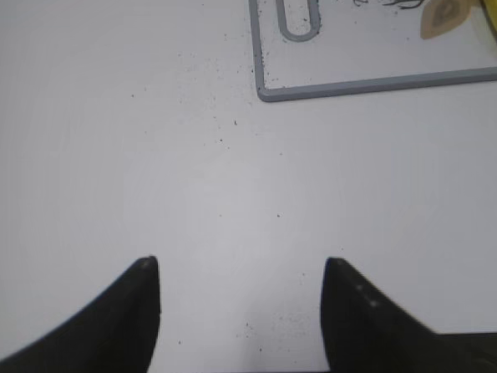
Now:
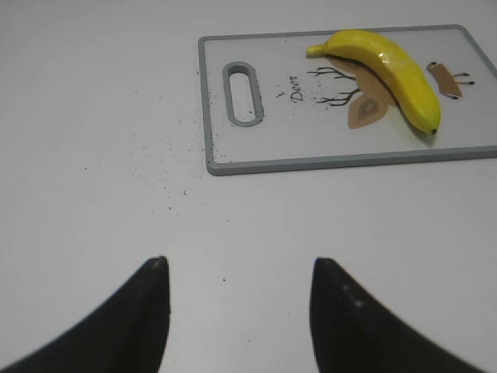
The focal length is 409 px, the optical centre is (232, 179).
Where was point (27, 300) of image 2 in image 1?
[96, 233]
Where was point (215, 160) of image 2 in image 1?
[267, 86]
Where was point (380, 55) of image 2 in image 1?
out of view
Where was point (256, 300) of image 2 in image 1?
[310, 237]
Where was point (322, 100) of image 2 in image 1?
[391, 2]
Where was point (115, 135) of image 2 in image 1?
[158, 55]
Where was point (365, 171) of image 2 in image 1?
[435, 94]
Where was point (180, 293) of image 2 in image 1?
[235, 228]
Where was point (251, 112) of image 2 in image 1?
[306, 20]
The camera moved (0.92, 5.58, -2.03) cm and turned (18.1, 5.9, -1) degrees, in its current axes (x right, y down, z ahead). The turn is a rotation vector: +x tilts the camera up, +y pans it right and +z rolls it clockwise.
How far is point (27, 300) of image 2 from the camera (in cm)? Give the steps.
In image 1: (96, 233)
Lens distortion: small
With the camera's turn undone = (96, 233) rotated by (-18.1, -5.9, 1) degrees = (28, 378)
Parallax in y = 378 - 300 = 78 px
Pixels from centre = 378 - 179 = 199 px
Depth = (focal length * move down - pixels from centre * move ahead) / parallax = (409 * 5.58 - 199 * (-2.03)) / 78 = (2282.22 - (-403.97)) / 78 = 2686.19 / 78 = 34.4 cm
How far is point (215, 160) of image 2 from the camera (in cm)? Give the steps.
In image 1: (267, 86)
Lens distortion: small
With the camera's turn undone = (267, 86) rotated by (-18.1, -5.9, 1) degrees = (225, 217)
Parallax in y = 217 - 160 = 57 px
Pixels from centre = 217 - 179 = 38 px
Depth = (focal length * move down - pixels from centre * move ahead) / parallax = (409 * 5.58 - 38 * (-2.03)) / 57 = (2282.22 - (-77.14)) / 57 = 2359.36 / 57 = 41.4 cm
